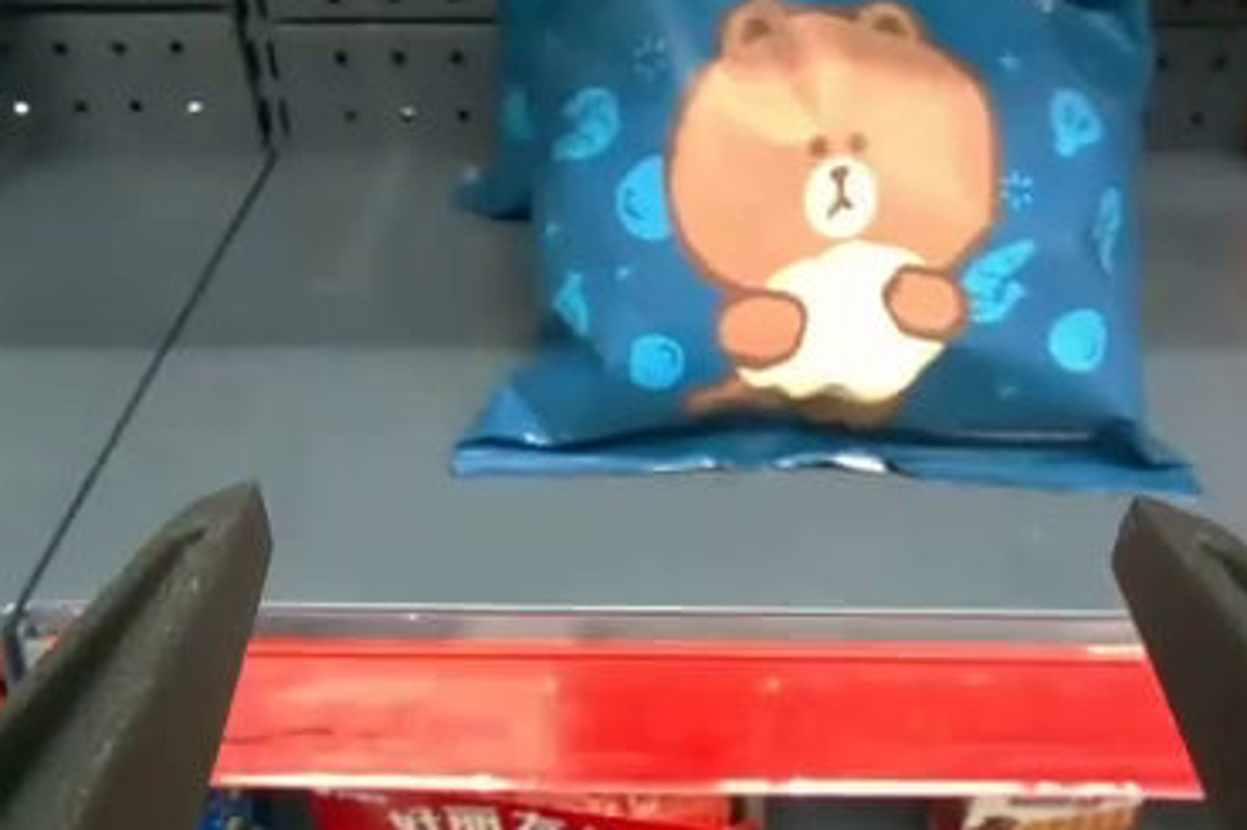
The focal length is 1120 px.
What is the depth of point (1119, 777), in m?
0.285
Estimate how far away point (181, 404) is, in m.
0.344
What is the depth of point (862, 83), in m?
0.271
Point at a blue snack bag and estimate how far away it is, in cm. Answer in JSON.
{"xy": [835, 208], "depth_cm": 27.5}
